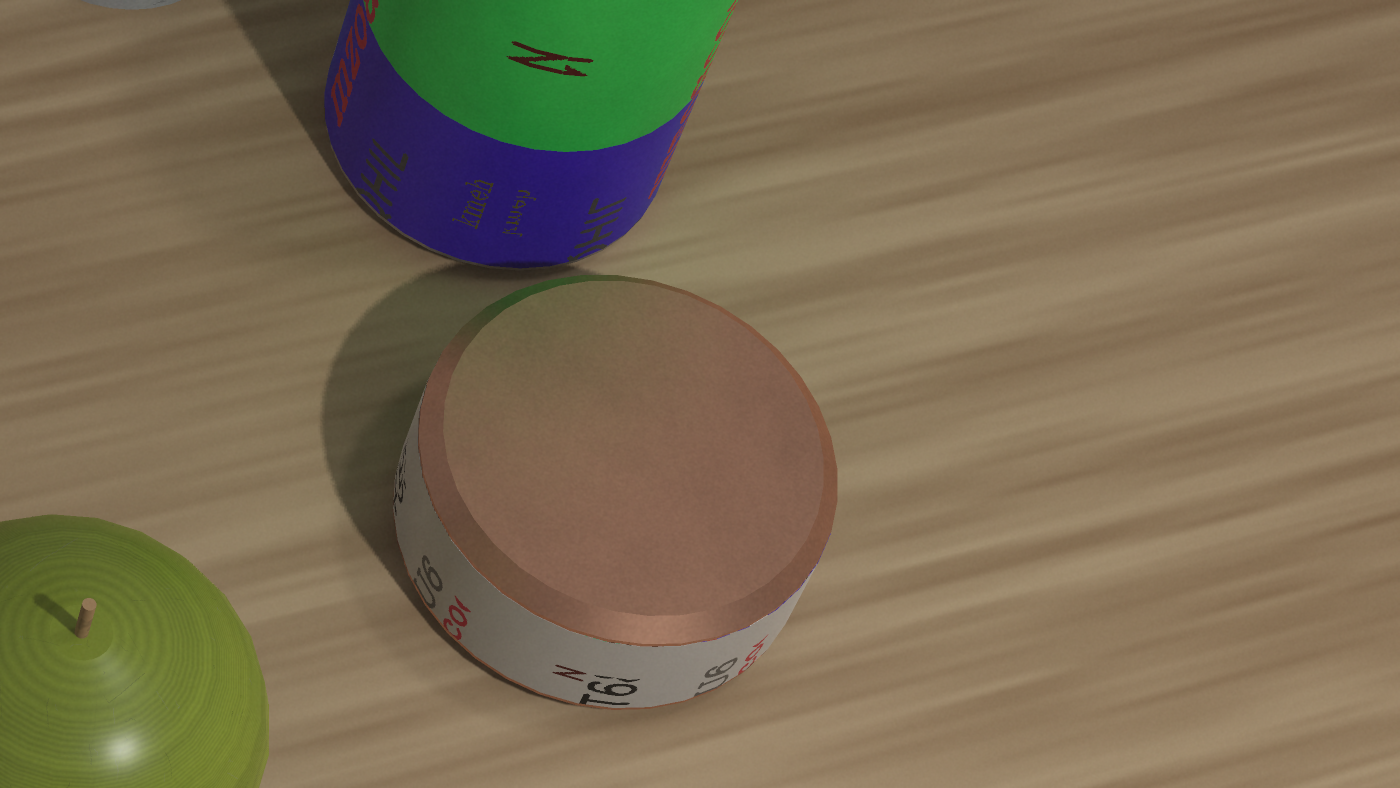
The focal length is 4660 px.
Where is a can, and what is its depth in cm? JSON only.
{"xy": [613, 491], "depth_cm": 90.8}
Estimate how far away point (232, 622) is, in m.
0.843
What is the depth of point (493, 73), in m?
0.913
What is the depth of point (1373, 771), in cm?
95.9
